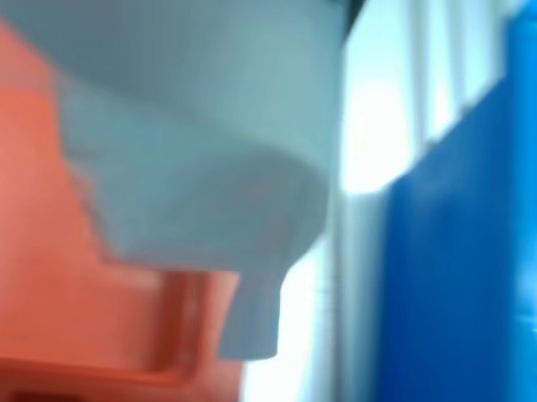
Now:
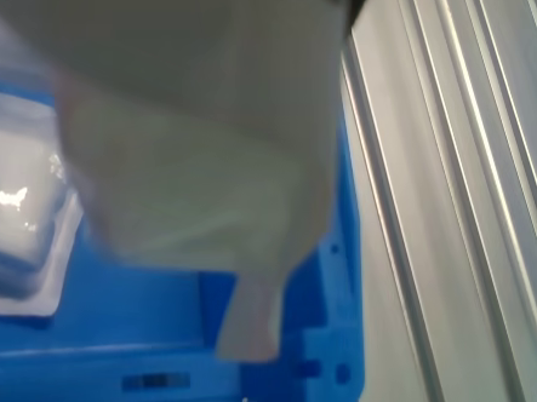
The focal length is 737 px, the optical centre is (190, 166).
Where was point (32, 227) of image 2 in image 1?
out of view
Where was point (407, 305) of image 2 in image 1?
out of view
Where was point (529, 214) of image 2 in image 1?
out of view
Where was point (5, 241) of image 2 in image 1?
out of view
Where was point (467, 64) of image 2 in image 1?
out of view
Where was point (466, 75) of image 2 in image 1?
out of view
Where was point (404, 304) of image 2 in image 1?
out of view
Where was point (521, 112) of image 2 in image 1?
out of view
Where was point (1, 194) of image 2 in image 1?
out of view
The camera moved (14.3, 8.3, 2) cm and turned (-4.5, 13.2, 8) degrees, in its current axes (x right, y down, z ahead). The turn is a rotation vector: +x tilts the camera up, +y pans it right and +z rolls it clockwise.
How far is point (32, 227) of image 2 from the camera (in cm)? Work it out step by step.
In image 1: out of view, so can't triangulate
Depth: about 26.5 cm
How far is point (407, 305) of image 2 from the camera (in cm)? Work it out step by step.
In image 1: out of view, so can't triangulate
Depth: about 33.4 cm
